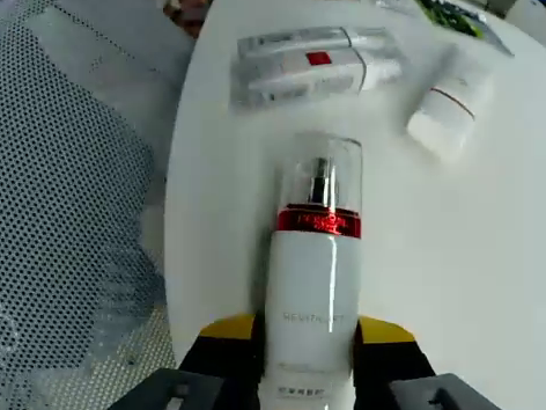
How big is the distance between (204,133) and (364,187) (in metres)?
0.113

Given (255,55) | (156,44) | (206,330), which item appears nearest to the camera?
(206,330)

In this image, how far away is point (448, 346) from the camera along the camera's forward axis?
0.346ft

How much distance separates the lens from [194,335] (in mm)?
124

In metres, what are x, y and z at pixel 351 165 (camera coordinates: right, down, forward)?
(0.037, -0.019, 0.111)

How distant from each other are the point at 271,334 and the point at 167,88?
0.664 ft

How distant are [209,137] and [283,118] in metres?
0.052

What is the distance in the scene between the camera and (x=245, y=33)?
19.6cm

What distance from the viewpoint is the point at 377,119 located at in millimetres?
154

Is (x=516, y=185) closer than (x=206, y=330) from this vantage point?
No

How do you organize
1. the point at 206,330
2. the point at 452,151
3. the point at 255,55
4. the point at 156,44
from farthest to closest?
the point at 156,44 → the point at 255,55 → the point at 452,151 → the point at 206,330

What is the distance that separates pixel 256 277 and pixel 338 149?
0.262 feet

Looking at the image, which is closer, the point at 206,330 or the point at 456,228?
the point at 206,330

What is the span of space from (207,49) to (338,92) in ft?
0.439

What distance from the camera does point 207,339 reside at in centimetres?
7.9

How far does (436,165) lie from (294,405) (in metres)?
0.166

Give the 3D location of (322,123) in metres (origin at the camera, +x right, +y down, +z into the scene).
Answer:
(0.032, -0.055, 0.155)

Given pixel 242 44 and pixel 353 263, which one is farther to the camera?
pixel 242 44

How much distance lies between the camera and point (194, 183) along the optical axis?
0.151 meters

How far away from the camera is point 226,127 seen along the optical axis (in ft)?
0.529

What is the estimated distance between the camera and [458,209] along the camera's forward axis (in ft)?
0.428

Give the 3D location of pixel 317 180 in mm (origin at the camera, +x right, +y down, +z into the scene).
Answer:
(20, -11, 107)

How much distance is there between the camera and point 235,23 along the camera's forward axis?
204 mm
